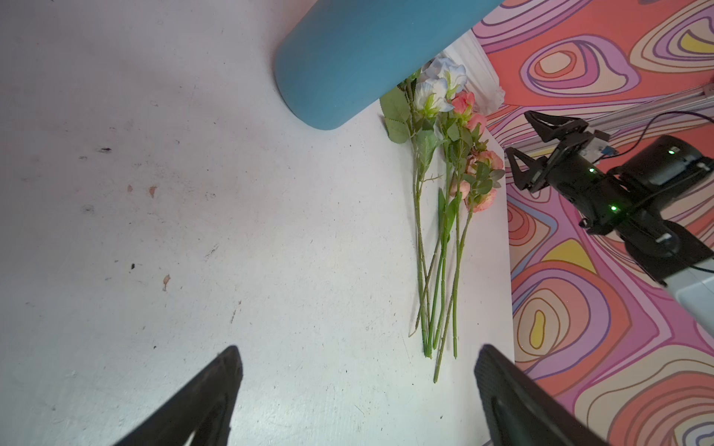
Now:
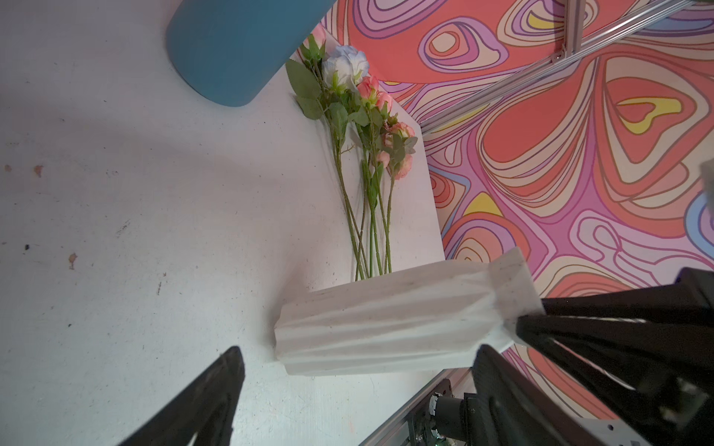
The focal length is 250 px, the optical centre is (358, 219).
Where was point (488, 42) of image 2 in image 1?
[615, 66]
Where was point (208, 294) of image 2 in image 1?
[274, 326]
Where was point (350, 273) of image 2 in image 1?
[411, 314]
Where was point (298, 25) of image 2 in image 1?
[414, 57]
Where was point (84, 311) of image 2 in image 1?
[168, 334]
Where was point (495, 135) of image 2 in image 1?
hidden
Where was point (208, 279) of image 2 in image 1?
[276, 310]
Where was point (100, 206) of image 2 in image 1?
[195, 228]
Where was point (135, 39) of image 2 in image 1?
[248, 60]
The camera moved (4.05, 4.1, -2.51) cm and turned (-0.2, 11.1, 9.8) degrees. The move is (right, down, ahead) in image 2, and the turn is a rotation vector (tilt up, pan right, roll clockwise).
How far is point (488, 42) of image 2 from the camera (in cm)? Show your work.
In image 1: (615, 66)
Lens distortion: small, but non-square pixels can throw off triangulation
Depth by eye ≈ 65.9 cm
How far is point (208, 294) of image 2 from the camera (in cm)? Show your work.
In image 1: (274, 326)
Lens distortion: small
Corrected for the turn = (274, 326) rotated by (0.2, -11.1, -9.8) degrees = (238, 352)
Shift in y = 352 − 294 = 58 px
Pixels from centre = 352 − 219 = 133 px
Depth = (focal length × move down − pixels from centre × move ahead) / shift = (250 × 4.1 − 133 × (-2.51)) / 58 = (1025 − (-333.83)) / 58 = 1358.83 / 58 = 23.4 cm
